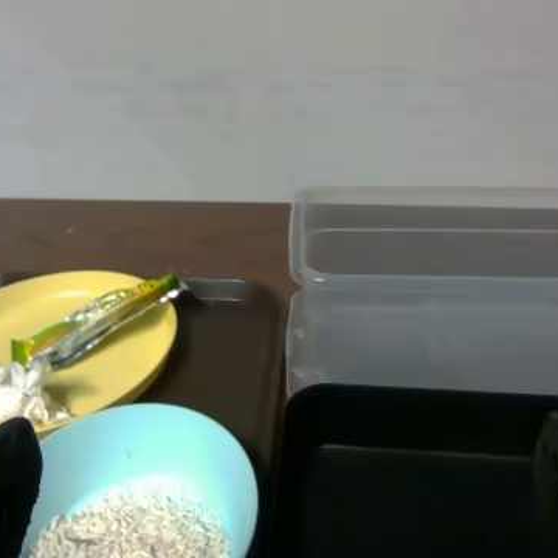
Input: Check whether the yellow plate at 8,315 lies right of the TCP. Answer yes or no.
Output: No.
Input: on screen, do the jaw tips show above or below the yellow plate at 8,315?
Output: Below.
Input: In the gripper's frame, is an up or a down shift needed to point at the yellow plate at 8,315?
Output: down
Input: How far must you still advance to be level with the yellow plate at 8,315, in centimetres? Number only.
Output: 29
